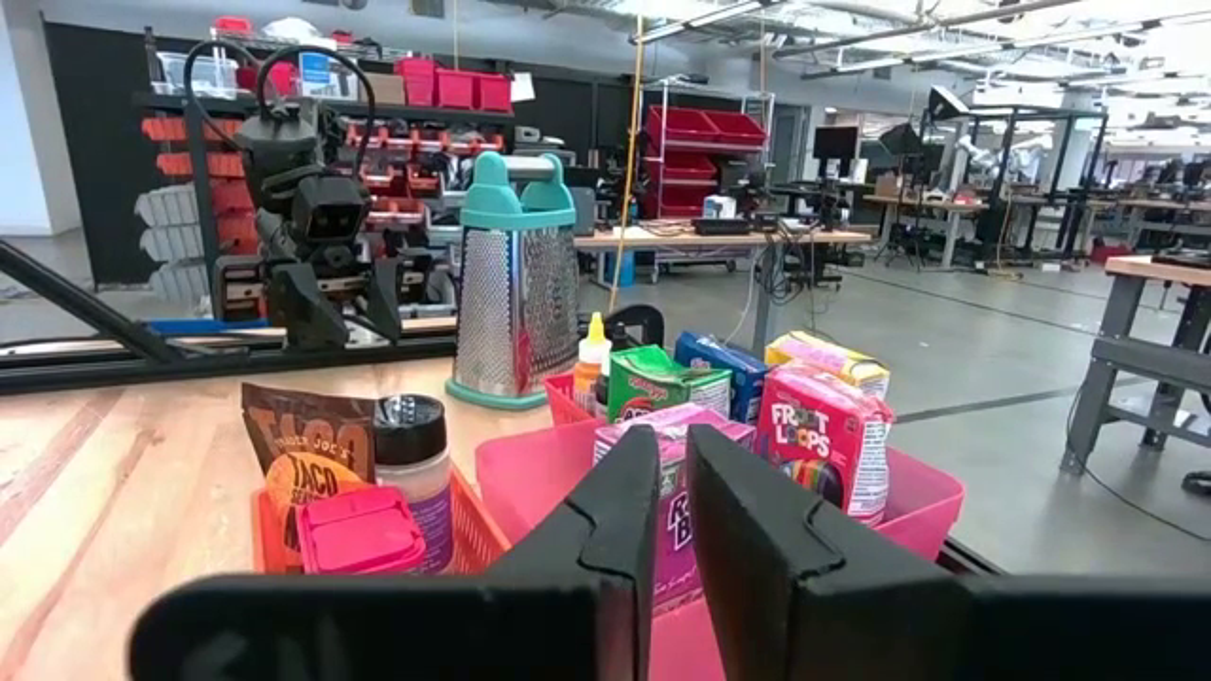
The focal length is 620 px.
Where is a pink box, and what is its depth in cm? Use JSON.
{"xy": [674, 549], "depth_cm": 28.5}
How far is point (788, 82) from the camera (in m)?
5.550
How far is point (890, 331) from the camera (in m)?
4.104
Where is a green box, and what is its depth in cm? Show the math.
Position in the image: (653, 384)
Edge pixels: (610, 384), (729, 384)
Size in the image = 729 - 610 = 119 px
Real size ≈ 8.0 cm
Distance = focal length * real size / size in the image = 620 * 8.0 / 119 = 41.7 cm
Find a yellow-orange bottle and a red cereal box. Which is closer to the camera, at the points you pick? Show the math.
Yellow-orange bottle: pixel (595, 347), depth ≈ 50.1 cm
Red cereal box: pixel (825, 424), depth ≈ 34.0 cm
Comparison: 34.0 < 50.1
Closer to the camera: red cereal box
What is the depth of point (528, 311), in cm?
60.7
